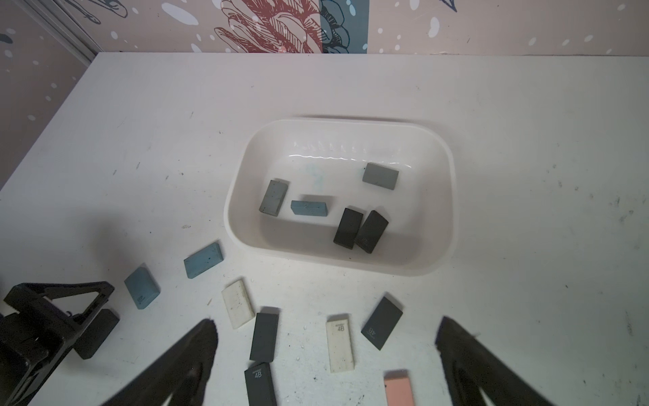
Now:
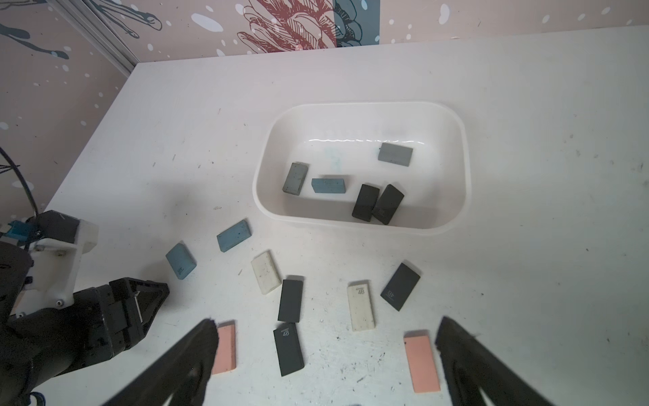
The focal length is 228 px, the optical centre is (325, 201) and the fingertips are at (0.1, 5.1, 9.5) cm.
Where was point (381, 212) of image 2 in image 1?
[364, 241]
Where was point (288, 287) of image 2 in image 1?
[262, 321]
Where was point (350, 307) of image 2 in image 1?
[329, 345]
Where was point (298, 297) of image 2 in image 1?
[273, 332]
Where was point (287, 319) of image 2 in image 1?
[260, 358]
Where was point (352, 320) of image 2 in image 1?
[330, 359]
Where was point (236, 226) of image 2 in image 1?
[206, 249]
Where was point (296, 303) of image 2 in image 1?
[270, 340]
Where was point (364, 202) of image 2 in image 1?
[346, 228]
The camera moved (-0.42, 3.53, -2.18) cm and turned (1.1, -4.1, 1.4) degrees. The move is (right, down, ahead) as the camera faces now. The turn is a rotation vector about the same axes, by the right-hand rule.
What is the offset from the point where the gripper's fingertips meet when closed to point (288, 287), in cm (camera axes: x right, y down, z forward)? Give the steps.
In image 1: (262, 321)
Lens distortion: small
Corrected for the turn = (262, 321) rotated by (-1.1, 4.1, -1.4) degrees = (282, 326)
Shift in y = 326 - 287 = 39 px
Pixels from centre = 326 - 201 = 125 px
Depth = (focal length * move down - pixels from centre * move ahead) / shift = (228 * 3.53 - 125 * (-2.18)) / 39 = (804.84 - (-272.5)) / 39 = 1077.34 / 39 = 27.6 cm
Right of the camera ≈ -4.4 cm
Down from the camera ≈ 9.8 cm
Offset = (right, down, depth) - fingertips = (-4.4, 9.8, 27.6) - (0.1, 5.1, 9.5) = (-4.5, 4.7, 18.1) cm
Would the fingertips close on that exact spot? no
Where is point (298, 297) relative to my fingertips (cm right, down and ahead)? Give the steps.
In image 1: (273, 332)
Lens distortion: small
Corrected for the turn = (273, 332) rotated by (-1.1, 4.1, -1.4) degrees = (293, 337)
Shift in y = 337 - 297 = 40 px
Pixels from centre = 337 - 201 = 136 px
Depth = (focal length * move down - pixels from centre * move ahead) / shift = (228 * 3.53 - 136 * (-2.18)) / 40 = (804.84 - (-296.48)) / 40 = 1101.32 / 40 = 27.5 cm
Right of the camera ≈ -3.2 cm
Down from the camera ≈ 10.8 cm
Offset = (right, down, depth) - fingertips = (-3.2, 10.8, 27.5) - (0.1, 5.1, 9.5) = (-3.3, 5.7, 18.0) cm
Would the fingertips close on that exact spot? no
